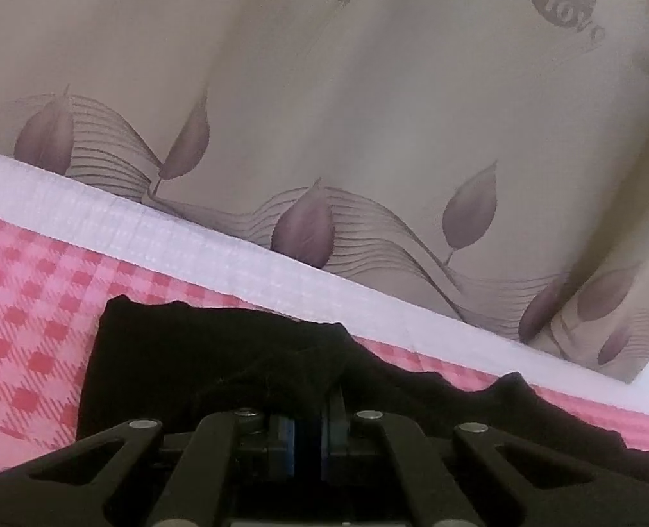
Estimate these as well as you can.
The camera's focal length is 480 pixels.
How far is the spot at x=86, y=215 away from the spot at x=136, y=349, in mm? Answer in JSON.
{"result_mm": 156}
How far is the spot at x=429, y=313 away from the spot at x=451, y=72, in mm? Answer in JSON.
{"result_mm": 224}
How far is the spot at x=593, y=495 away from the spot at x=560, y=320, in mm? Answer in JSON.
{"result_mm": 474}
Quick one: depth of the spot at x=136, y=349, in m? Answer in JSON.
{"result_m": 0.226}
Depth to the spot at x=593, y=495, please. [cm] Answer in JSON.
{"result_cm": 6.1}
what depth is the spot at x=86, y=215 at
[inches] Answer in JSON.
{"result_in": 12.9}
